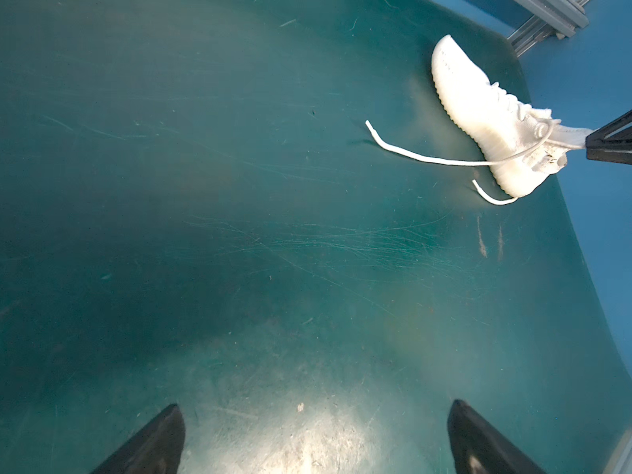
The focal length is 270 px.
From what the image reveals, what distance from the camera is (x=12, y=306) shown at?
0.430 ft

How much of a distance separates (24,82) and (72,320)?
133mm

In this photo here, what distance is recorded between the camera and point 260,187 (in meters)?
0.216

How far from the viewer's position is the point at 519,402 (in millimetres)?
308

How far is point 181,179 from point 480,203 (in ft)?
1.217

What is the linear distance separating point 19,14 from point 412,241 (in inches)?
13.11

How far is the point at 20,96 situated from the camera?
15.8 centimetres

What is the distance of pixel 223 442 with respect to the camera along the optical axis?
0.515 feet

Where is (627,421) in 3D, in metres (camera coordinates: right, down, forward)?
(0.537, 0.295, 0.437)

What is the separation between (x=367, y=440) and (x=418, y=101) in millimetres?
364

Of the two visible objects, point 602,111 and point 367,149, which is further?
point 602,111

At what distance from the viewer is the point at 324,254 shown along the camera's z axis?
0.749 feet

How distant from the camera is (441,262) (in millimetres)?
302

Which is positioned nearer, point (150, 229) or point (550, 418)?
point (150, 229)

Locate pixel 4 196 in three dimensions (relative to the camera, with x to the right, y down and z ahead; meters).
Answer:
(-0.166, -0.021, 0.142)

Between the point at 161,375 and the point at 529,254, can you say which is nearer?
the point at 161,375

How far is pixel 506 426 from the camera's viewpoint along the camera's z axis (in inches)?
11.30
